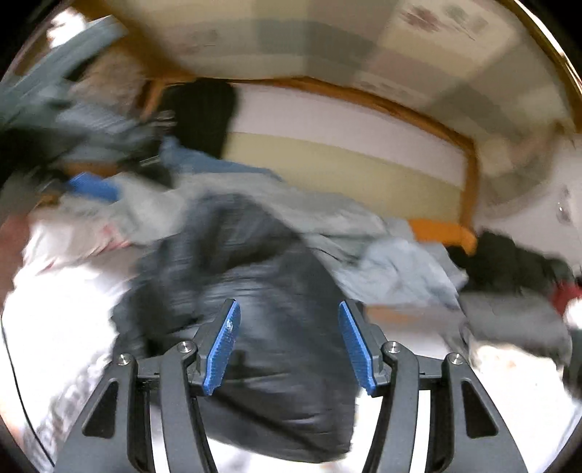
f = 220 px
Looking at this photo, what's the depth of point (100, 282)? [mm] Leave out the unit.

380

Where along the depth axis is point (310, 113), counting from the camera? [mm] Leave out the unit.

1045

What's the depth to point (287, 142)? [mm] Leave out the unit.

1080

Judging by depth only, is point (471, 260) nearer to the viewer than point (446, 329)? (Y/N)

N.

